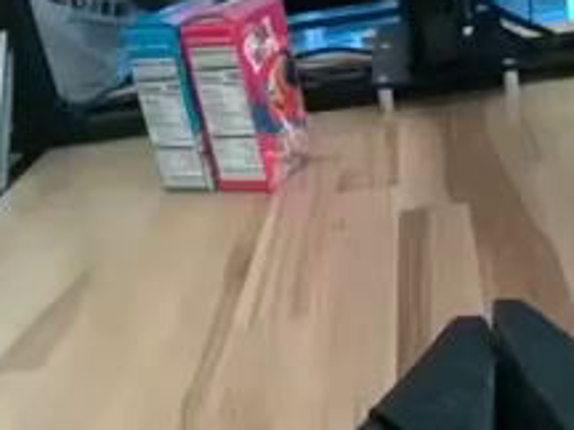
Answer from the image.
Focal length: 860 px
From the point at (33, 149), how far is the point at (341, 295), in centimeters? around 43.7 cm
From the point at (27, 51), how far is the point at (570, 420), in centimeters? around 76.1 cm
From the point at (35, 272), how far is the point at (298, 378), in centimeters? around 23.6 cm
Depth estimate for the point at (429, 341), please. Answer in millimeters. around 409 mm
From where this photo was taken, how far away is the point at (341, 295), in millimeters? around 466 mm
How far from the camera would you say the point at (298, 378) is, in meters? around 0.407 m
